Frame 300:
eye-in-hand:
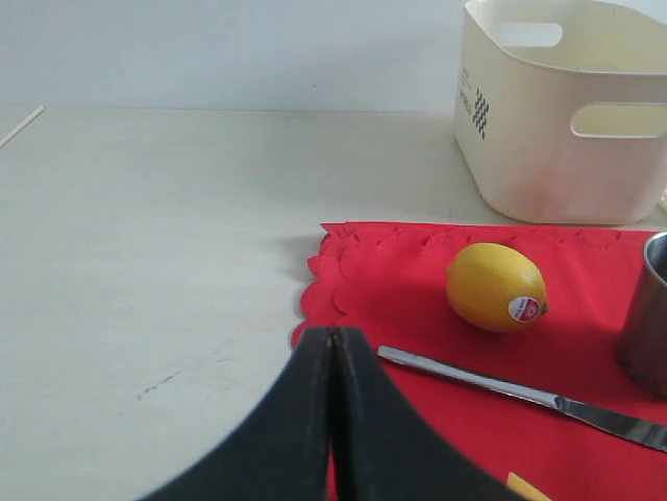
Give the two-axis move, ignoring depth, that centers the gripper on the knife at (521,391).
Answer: 4.4 inches to the right, then 5.0 inches down.
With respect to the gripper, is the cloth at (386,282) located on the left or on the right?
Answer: Right.
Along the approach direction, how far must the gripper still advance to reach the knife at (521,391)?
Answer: ~6.0 inches.
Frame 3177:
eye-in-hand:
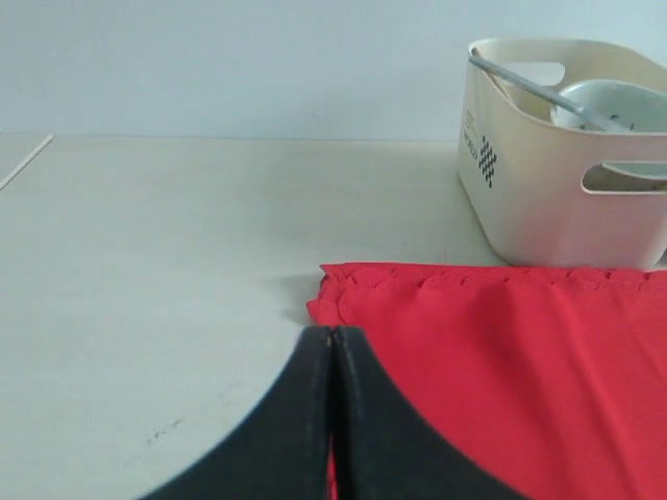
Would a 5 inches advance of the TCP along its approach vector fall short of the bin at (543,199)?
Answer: Yes.
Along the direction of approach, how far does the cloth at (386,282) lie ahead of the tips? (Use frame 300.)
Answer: ~10.1 inches.
